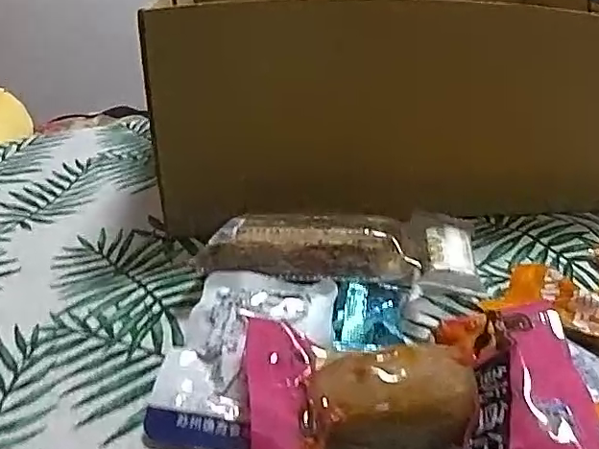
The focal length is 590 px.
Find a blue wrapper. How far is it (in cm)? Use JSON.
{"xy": [367, 317], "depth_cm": 22.8}
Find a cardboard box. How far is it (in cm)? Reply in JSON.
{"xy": [388, 91], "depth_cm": 27.3}
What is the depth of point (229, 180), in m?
0.289
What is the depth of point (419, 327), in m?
0.248
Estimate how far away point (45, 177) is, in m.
0.380
